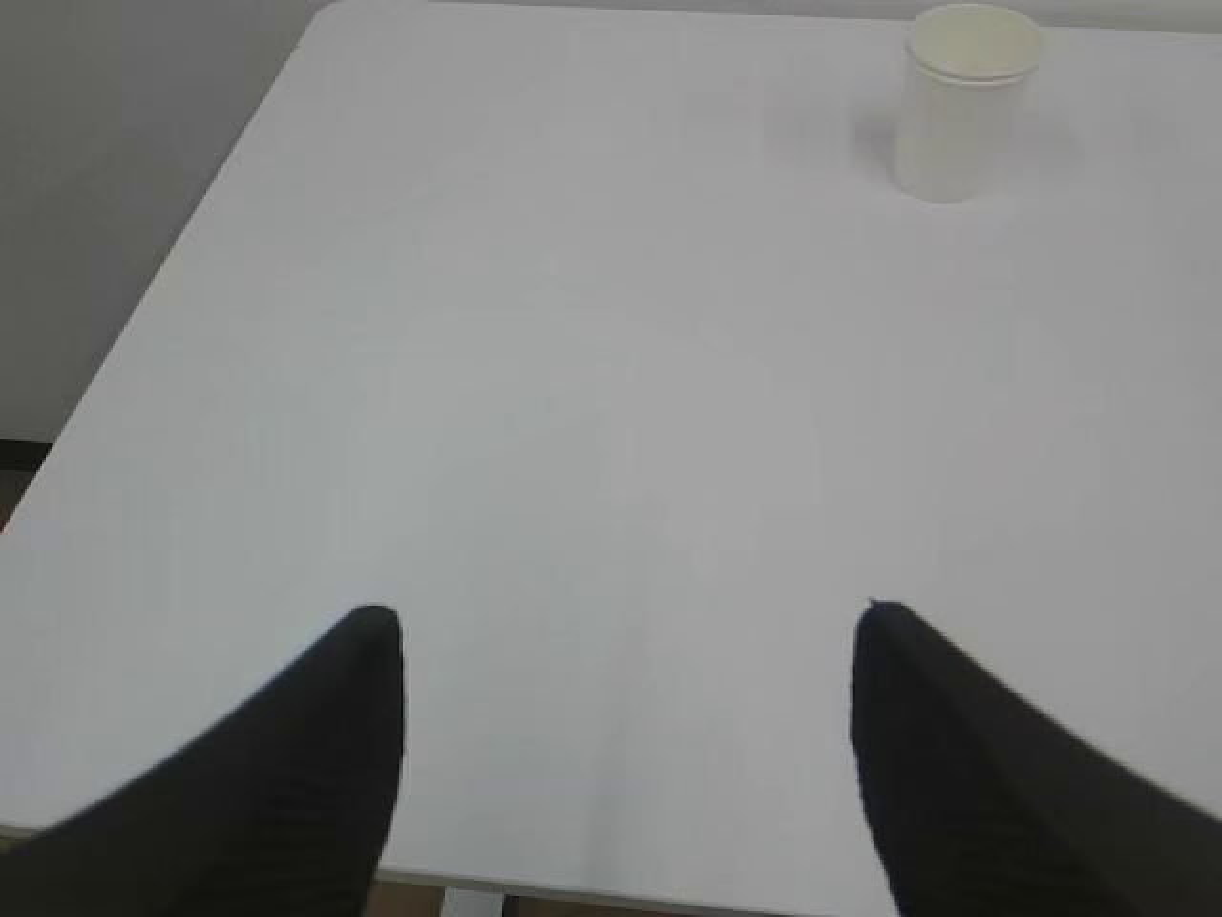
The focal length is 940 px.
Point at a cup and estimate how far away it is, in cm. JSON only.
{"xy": [969, 100], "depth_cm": 48.5}
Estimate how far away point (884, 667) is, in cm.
10.6
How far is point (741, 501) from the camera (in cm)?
41.5
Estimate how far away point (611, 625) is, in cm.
37.9
